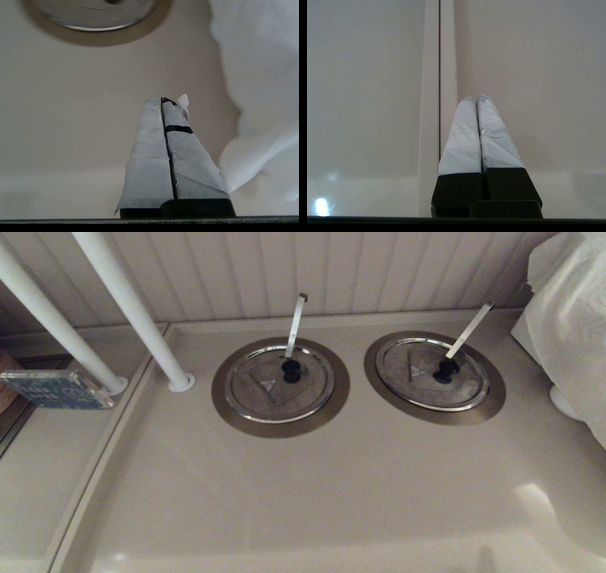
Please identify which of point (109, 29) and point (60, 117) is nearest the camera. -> point (60, 117)
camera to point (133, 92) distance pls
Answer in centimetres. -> 32.6 centimeters
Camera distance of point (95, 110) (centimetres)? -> 30.6 centimeters
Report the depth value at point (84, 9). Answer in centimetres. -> 37.2 centimeters
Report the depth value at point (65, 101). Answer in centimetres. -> 30.7 centimeters
